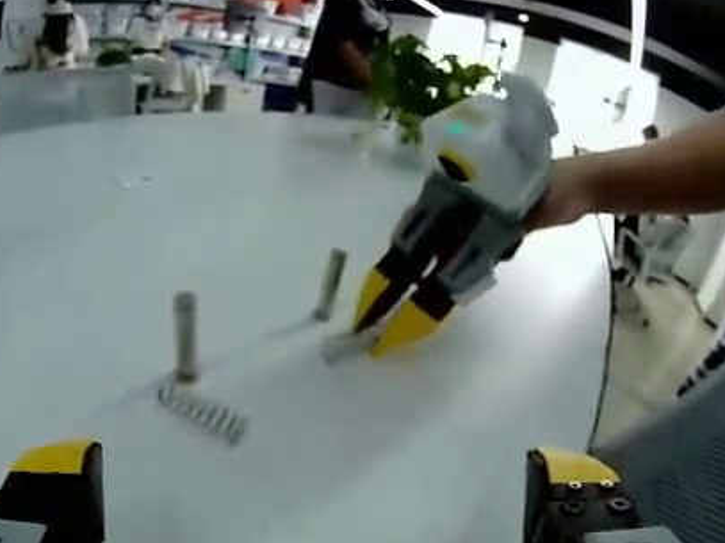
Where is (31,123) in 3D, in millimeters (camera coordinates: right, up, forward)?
(-902, 424, 682)

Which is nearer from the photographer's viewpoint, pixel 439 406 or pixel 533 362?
pixel 439 406

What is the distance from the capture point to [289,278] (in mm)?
329

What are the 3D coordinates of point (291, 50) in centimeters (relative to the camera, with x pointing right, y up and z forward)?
(-87.4, 292.8, 431.6)

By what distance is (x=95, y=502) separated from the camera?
0.062m

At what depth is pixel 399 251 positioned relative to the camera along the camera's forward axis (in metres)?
0.268

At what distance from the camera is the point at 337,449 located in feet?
0.620

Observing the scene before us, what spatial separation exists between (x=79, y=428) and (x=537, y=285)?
19.35 inches

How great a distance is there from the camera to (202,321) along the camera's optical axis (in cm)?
24.9

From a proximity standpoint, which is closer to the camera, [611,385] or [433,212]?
[433,212]

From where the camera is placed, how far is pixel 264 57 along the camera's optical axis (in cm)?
387.2

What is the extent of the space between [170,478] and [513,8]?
18.835 feet

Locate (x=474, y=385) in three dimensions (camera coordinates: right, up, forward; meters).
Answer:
(0.084, -0.083, 0.263)

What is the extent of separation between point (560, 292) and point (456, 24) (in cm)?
566.3

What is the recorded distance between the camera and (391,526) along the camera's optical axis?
6.08 inches

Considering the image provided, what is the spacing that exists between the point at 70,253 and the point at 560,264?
0.657 metres

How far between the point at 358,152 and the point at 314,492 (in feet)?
2.766

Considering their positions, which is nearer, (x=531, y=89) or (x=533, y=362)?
(x=531, y=89)

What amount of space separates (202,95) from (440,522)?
289.5 cm

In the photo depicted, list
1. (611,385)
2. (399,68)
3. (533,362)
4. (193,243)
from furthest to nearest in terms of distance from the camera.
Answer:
(611,385) > (399,68) > (193,243) > (533,362)

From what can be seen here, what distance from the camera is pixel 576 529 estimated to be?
0.059 meters

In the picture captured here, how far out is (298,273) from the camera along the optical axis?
13.36 inches

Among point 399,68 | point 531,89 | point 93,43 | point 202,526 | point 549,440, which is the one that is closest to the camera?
point 202,526
